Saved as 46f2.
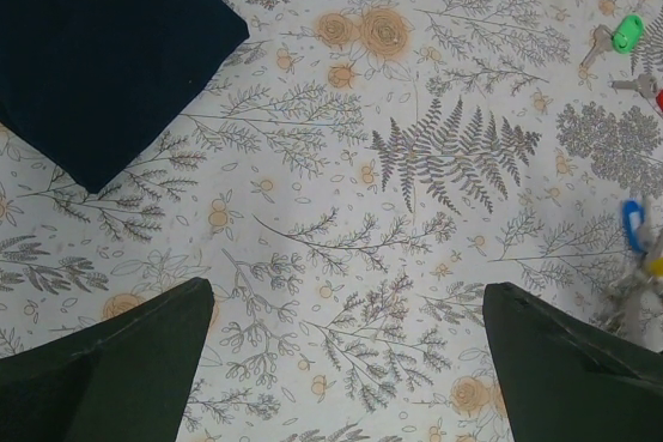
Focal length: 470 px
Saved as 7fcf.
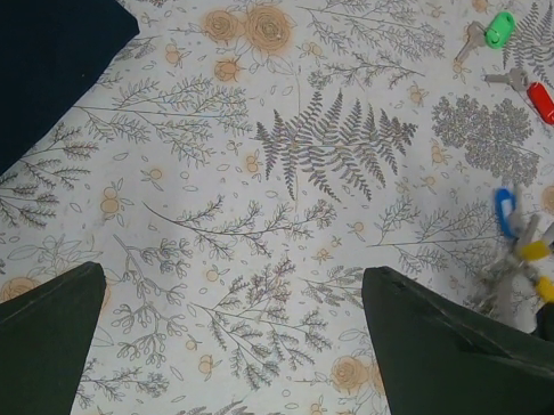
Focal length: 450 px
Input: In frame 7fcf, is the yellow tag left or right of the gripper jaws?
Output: Right.
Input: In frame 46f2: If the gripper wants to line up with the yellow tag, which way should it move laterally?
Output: Right.
